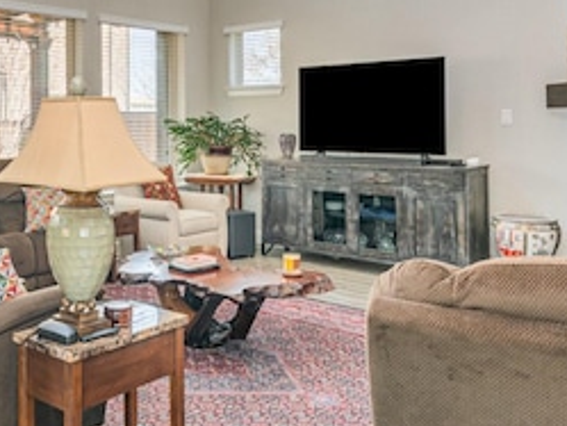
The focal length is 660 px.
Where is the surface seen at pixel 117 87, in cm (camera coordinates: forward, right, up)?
(611, -160, 120)

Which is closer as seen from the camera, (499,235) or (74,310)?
(74,310)

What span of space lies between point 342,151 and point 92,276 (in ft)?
13.1

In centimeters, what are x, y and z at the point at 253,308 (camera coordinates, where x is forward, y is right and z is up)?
(373, -19, -51)

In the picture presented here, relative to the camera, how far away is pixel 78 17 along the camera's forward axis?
5575 millimetres

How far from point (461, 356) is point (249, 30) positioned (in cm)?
581

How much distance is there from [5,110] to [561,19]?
4302mm

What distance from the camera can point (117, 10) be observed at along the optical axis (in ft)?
19.6

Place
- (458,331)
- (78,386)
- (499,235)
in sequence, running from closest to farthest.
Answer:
(458,331)
(78,386)
(499,235)

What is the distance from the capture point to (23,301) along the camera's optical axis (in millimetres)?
2336

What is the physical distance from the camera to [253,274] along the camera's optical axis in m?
3.72

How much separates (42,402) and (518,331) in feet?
5.22

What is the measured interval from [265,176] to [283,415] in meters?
3.39

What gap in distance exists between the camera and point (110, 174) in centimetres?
204

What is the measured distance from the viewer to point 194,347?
12.3ft

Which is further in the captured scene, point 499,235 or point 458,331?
point 499,235

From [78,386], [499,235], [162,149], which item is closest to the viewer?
[78,386]

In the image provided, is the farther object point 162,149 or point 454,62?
point 162,149

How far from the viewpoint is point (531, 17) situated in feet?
17.0

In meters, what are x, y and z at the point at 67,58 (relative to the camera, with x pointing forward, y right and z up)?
(5.61, -1.94, 1.38)

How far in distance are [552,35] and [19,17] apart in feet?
13.7

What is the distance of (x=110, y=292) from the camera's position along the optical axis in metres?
4.76

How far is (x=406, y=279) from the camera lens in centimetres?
151
